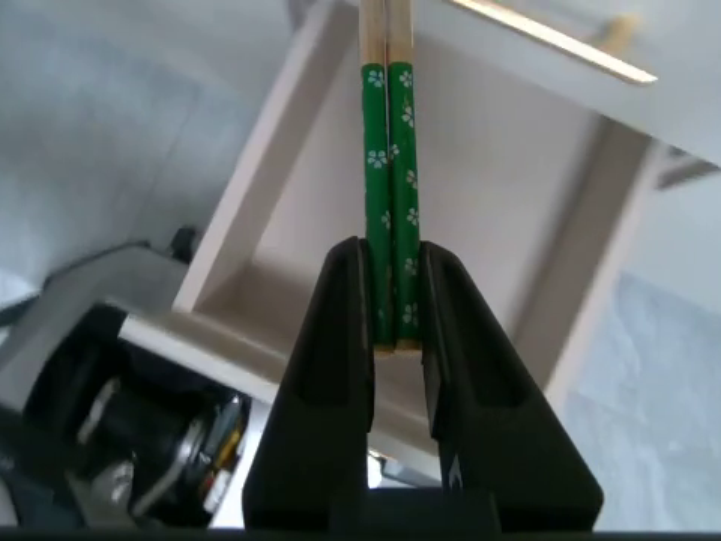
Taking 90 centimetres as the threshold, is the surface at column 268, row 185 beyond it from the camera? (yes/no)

no

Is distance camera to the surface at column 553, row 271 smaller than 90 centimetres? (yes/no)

yes

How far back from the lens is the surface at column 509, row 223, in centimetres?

roughly 61.8 centimetres

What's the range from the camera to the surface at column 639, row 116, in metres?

roughly 0.422 metres

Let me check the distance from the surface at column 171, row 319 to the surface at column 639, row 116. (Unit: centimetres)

roughly 44.4 centimetres

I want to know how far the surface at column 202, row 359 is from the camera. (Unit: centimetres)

roughly 40.0 centimetres

